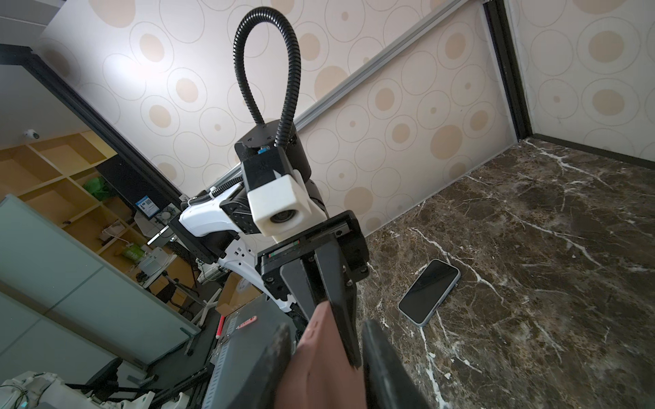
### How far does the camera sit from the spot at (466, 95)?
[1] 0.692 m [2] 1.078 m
1

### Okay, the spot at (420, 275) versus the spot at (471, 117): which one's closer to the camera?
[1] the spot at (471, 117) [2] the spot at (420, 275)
2

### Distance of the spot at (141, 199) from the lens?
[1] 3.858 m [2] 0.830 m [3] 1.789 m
2

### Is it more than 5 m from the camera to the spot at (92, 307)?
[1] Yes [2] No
2

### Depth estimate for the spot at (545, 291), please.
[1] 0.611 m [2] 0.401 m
2

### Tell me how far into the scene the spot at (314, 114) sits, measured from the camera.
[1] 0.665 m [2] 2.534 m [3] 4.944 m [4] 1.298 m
1

